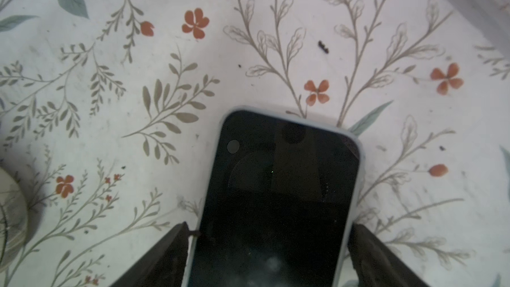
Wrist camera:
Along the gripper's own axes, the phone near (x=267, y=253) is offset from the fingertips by 0 centimetres to the left, 1 centimetre down and 0 centimetres back.
